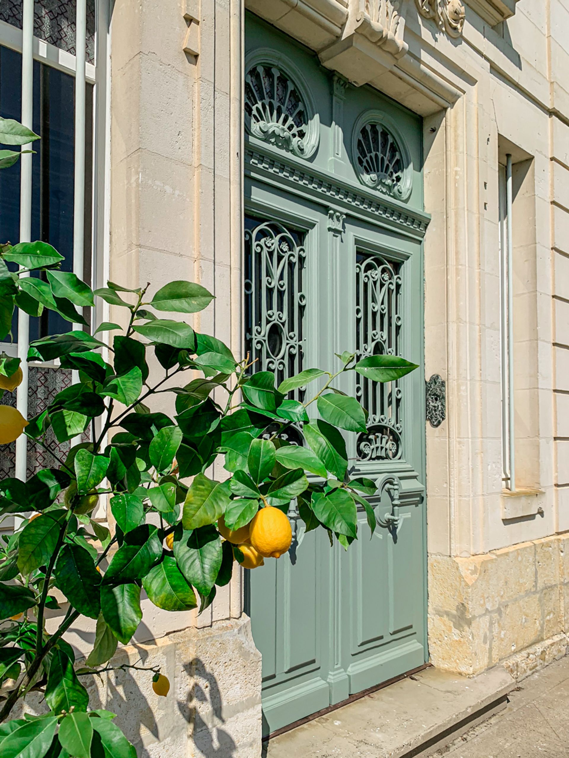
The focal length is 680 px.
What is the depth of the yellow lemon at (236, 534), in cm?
121.1
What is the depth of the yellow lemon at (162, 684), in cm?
194.1
